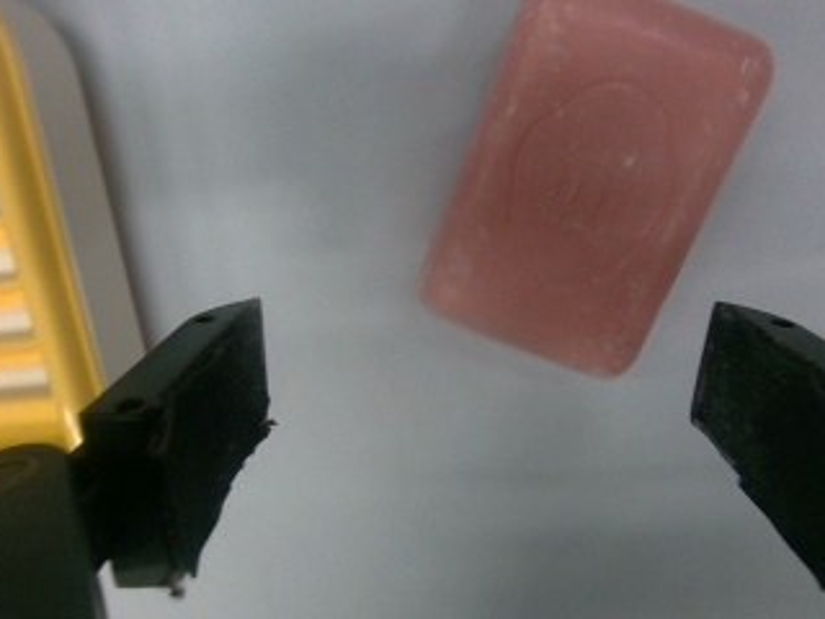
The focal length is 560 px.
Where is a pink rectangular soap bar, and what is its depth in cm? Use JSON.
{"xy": [599, 181], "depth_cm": 11.5}
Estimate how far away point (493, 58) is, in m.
0.138
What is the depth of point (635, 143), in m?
0.113
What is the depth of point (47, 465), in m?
0.062
